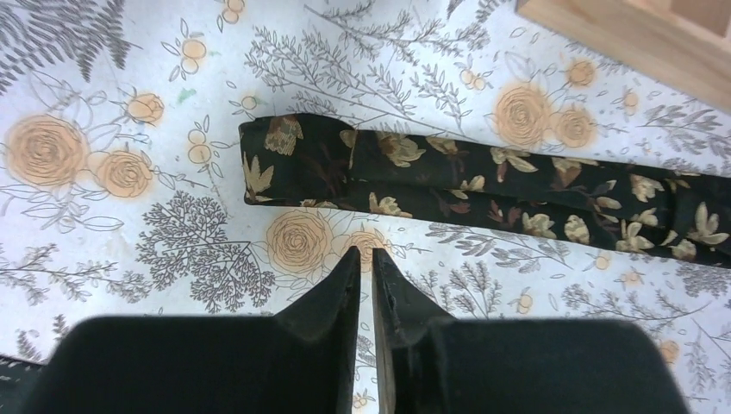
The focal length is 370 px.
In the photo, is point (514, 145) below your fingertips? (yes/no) No.
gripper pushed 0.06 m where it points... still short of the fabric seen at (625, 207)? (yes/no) yes
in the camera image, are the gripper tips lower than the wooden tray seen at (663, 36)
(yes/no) Yes.
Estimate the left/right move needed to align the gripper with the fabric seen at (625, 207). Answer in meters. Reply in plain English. Measured left/right from the fingertips, the fabric seen at (625, 207) sits 0.177 m right.
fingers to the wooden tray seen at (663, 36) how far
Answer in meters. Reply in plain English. Measured from the fingertips, the wooden tray seen at (663, 36) is 0.235 m away.
